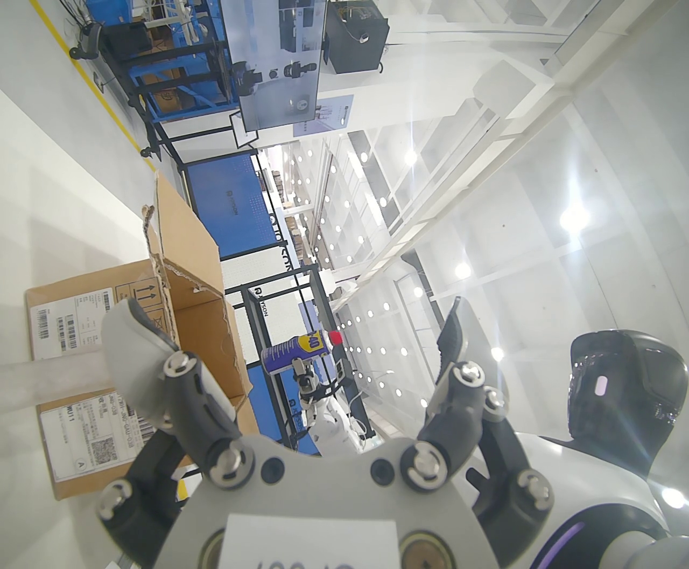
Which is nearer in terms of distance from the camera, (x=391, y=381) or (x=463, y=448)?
(x=463, y=448)

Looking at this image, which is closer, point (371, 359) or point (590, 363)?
point (590, 363)

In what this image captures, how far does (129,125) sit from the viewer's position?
231.5 centimetres

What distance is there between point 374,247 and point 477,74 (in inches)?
139.32

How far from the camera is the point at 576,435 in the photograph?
0.443 meters

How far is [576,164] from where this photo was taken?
13.464 ft

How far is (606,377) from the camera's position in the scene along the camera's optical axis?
1.390ft

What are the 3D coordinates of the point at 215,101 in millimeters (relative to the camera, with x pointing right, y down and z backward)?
(-1302, -2157, -2852)

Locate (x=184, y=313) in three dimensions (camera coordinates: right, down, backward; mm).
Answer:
(-320, 55, -566)

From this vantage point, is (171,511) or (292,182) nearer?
(171,511)

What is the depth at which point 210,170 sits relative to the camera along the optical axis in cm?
367.1

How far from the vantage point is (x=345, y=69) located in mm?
3211

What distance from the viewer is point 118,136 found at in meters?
2.049

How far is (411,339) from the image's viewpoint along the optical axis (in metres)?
6.219

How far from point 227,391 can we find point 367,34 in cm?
401.4

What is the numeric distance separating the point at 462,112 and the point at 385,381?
595.0cm

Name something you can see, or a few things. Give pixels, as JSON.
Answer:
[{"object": "far-off spray can", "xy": [300, 351]}, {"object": "box", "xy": [177, 303]}]

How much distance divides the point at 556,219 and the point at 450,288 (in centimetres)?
229.9
